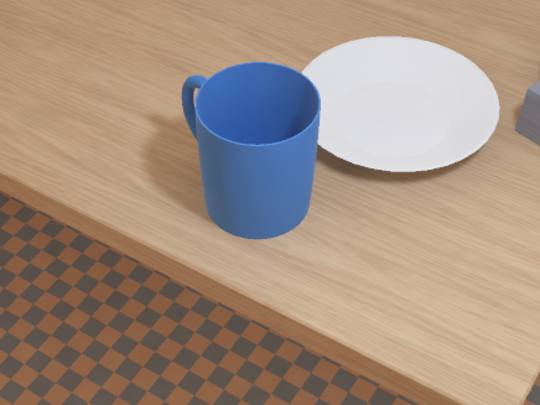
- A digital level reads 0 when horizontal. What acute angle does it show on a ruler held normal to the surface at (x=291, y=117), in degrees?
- 1 degree
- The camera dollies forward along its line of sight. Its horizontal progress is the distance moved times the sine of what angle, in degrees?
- 43 degrees
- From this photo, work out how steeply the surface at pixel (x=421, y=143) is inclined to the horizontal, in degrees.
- 0 degrees
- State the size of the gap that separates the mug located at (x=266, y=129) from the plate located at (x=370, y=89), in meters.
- 0.019 metres
